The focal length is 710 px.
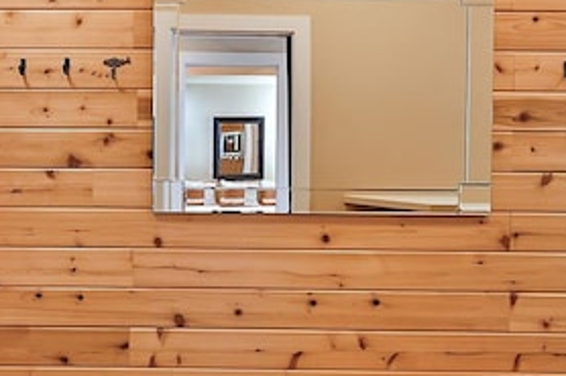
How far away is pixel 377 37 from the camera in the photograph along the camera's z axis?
87.2 inches

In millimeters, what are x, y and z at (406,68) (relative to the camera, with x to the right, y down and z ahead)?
(373, -369, 2228)

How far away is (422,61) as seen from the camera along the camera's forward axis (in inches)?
87.9

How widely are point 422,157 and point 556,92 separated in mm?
458

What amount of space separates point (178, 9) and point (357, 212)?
2.73ft

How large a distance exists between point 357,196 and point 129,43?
33.3 inches

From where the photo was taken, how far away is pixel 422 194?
7.31 ft

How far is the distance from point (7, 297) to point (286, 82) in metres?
1.09

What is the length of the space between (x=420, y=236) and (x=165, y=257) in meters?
0.79

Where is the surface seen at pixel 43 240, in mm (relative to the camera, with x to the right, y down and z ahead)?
(-745, 165, 2159)

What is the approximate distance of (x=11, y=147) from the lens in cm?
215

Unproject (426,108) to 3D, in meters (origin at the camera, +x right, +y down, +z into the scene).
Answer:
(0.43, -0.24, 2.23)

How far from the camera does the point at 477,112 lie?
2.24 m

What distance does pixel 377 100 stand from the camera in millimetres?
2221

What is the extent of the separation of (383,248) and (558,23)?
876 millimetres

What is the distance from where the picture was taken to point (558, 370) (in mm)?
2288

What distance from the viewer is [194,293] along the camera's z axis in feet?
7.21

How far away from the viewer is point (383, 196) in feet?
7.29
